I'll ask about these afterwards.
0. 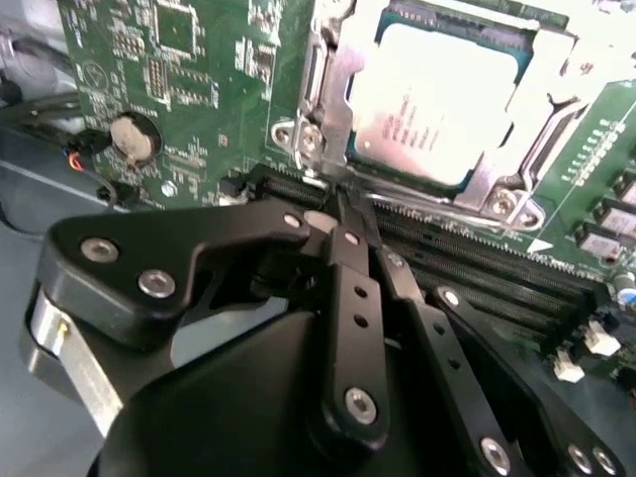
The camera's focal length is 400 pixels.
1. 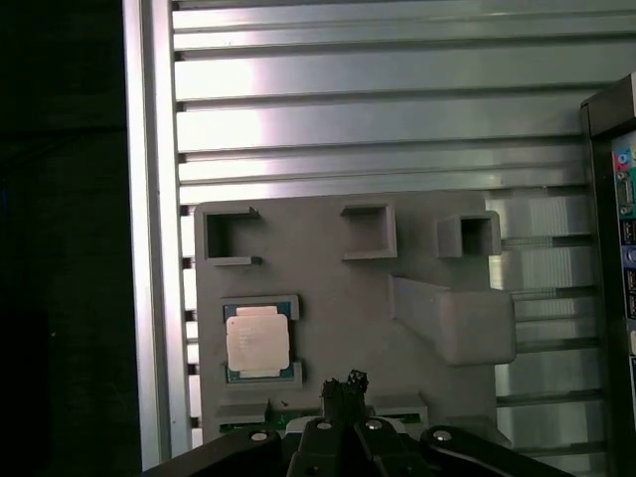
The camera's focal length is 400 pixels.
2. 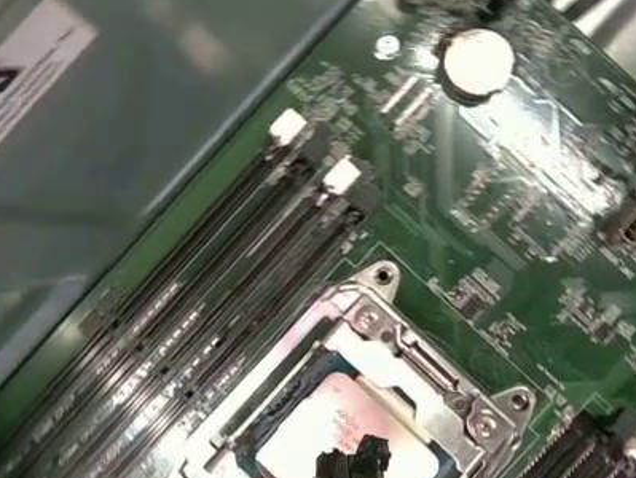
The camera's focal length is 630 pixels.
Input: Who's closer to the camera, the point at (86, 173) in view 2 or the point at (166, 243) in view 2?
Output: The point at (86, 173) in view 2
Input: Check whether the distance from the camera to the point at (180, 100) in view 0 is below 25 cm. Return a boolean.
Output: True
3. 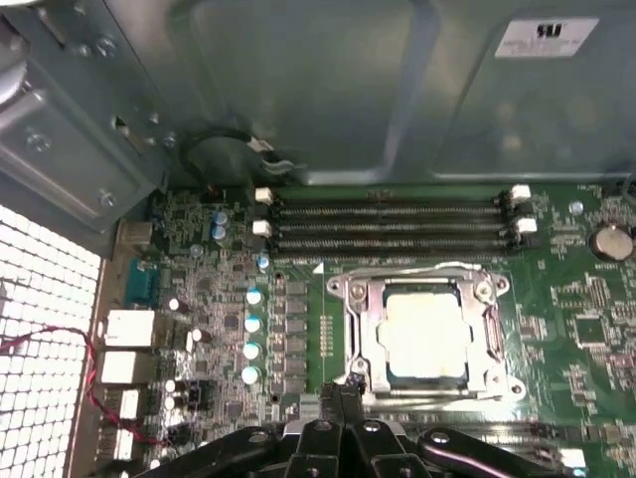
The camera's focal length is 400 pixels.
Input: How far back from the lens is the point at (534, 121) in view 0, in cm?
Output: 11.6 cm
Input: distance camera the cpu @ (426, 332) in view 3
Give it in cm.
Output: 20.9 cm
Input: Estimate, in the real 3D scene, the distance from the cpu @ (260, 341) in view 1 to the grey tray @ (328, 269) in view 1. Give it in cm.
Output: 7.1 cm
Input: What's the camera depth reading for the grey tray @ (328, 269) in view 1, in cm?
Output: 29.2 cm
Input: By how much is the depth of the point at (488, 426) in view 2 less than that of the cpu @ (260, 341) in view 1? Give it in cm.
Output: 8.6 cm
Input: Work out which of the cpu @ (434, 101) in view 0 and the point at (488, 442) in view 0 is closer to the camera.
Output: The point at (488, 442) in view 0
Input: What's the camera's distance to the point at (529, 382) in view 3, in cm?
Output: 20.7 cm
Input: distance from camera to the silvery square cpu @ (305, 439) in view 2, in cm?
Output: 18.6 cm
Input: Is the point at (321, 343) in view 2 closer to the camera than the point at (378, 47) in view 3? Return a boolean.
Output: False
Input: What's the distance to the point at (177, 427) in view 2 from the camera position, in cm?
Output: 19.3 cm
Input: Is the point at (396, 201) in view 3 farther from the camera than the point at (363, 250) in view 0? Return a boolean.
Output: True
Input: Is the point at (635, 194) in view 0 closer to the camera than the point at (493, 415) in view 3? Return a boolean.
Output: True
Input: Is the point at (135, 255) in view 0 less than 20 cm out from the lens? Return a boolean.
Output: True
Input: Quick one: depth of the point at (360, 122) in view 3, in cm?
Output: 19.3 cm
